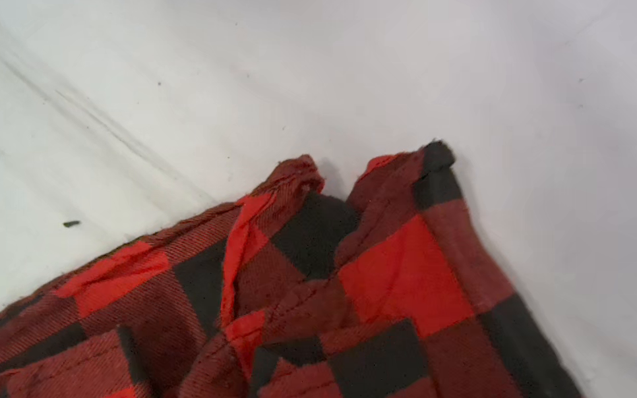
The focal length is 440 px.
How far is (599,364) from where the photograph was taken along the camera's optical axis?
0.186 metres

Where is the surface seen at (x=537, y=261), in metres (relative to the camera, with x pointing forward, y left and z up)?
(0.198, -0.095, -0.026)

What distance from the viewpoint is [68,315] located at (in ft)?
0.534

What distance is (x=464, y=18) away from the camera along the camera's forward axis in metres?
0.239

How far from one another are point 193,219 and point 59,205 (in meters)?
0.059

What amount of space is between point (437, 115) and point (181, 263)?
133 mm

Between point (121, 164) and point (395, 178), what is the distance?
118 mm

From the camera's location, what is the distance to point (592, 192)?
213 mm

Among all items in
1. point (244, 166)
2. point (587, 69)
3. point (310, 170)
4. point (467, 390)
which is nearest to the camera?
point (467, 390)

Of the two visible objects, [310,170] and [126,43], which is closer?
[310,170]

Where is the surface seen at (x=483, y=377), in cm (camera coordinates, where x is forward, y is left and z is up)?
(15.4, -5.7, -5.9)

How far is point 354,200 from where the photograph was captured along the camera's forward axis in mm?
185

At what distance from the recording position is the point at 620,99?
0.232 metres

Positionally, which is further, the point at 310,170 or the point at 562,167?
the point at 562,167

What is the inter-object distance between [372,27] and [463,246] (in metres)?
0.119

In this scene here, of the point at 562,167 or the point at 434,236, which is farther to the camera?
the point at 562,167

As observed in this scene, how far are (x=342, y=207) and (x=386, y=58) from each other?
8.7cm

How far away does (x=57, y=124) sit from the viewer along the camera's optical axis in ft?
0.643

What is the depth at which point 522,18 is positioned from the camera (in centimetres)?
24.3

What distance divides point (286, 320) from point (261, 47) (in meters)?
0.127

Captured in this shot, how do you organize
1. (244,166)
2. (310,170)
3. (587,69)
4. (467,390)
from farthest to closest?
1. (587,69)
2. (244,166)
3. (310,170)
4. (467,390)

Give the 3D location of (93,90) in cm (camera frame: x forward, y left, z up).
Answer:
(20.3, 10.4, 4.6)

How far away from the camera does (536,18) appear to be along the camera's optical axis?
243 mm
